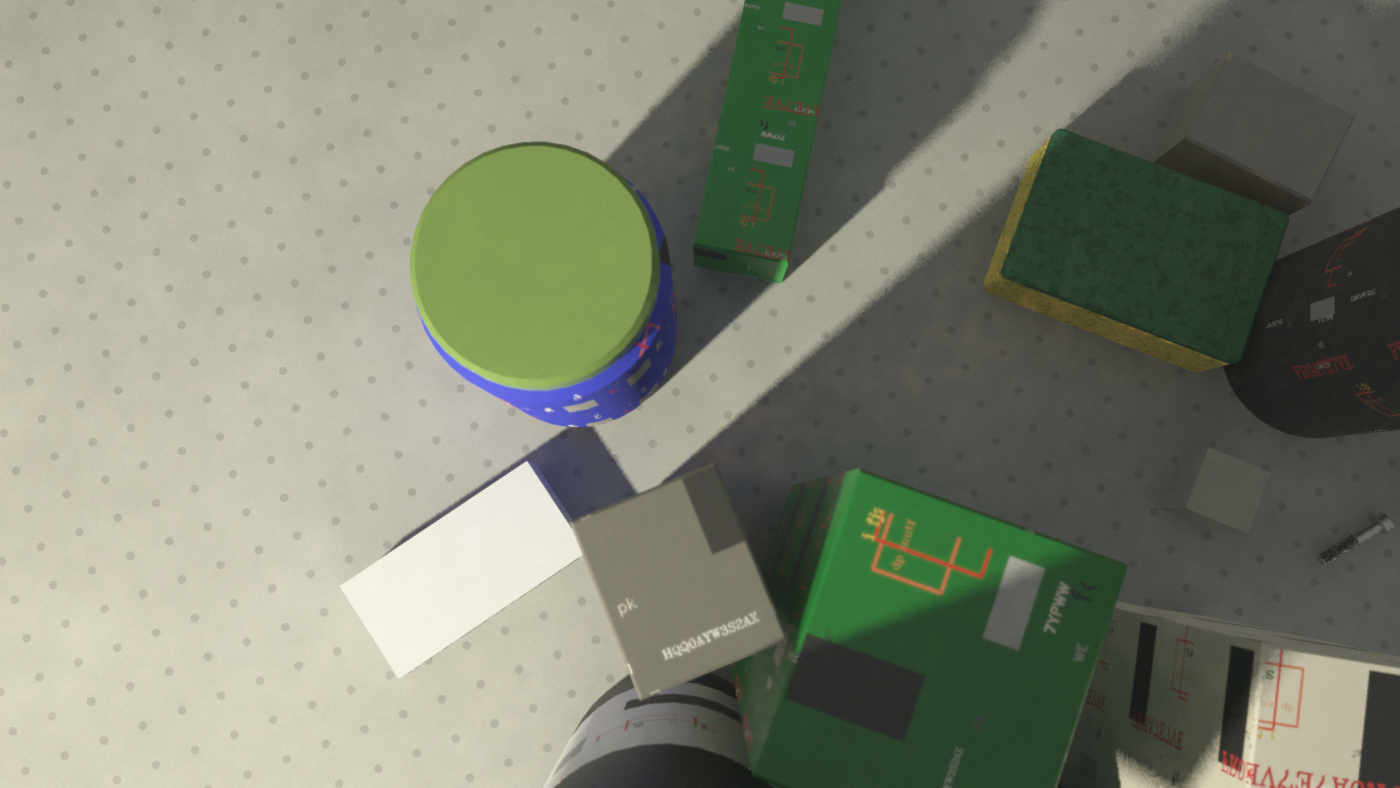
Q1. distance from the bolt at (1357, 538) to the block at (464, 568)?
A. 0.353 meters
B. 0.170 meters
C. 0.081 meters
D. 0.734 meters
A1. A. 0.353 meters

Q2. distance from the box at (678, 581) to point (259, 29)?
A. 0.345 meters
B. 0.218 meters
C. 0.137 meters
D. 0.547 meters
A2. A. 0.345 meters

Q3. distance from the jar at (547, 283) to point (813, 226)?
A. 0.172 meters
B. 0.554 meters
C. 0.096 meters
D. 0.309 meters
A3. A. 0.172 meters

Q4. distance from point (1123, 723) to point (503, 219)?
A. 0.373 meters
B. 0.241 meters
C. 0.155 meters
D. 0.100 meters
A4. B. 0.241 meters

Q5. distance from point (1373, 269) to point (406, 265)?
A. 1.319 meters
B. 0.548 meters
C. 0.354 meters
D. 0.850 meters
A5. C. 0.354 meters

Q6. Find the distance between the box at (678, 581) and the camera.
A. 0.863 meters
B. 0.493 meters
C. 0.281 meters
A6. C. 0.281 meters

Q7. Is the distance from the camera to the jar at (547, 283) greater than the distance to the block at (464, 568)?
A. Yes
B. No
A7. B. No

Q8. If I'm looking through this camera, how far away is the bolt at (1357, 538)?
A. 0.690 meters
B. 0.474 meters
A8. B. 0.474 meters

